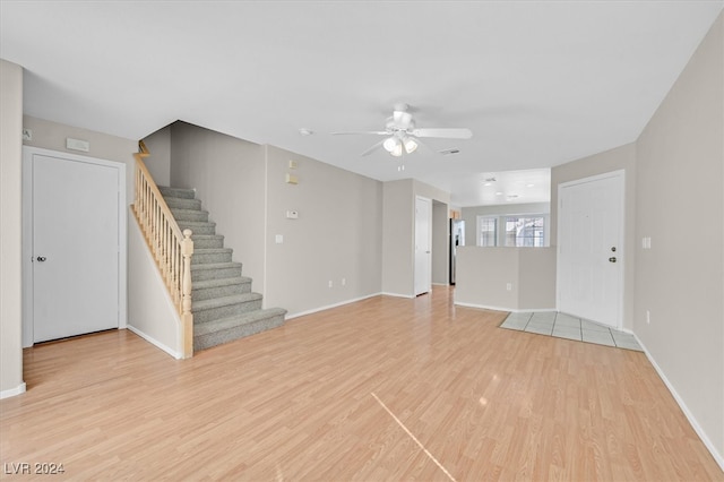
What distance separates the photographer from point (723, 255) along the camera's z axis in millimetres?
1697

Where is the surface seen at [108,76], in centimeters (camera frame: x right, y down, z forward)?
(-202, -131, 247)

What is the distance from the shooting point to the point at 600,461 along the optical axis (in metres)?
1.70

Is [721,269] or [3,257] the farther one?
[3,257]

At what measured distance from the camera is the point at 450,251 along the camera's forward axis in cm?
803

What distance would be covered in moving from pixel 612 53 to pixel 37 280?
5580 millimetres

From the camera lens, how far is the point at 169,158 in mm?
5664

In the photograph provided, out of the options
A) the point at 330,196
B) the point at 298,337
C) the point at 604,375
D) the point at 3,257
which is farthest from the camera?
the point at 330,196

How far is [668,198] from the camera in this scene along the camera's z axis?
2.60m

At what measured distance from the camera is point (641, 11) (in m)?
1.70

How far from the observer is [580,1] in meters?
1.63

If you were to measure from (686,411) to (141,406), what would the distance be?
376 cm

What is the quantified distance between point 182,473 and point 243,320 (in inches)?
88.4

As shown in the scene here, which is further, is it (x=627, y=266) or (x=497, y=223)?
(x=497, y=223)

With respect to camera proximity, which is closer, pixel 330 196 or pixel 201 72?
pixel 201 72

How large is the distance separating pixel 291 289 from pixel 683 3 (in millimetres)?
4498

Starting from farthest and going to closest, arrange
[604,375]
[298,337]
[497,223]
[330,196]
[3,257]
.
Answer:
[497,223], [330,196], [298,337], [604,375], [3,257]

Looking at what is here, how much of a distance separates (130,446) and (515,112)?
12.8ft

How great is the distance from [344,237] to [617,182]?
4.02 metres

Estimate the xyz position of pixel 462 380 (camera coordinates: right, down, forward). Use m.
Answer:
(0.85, 1.19, 2.65)

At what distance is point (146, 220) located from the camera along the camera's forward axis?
381 cm

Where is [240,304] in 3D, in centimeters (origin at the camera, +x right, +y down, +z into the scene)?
(-156, 82, 400)

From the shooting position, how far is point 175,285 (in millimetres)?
3291
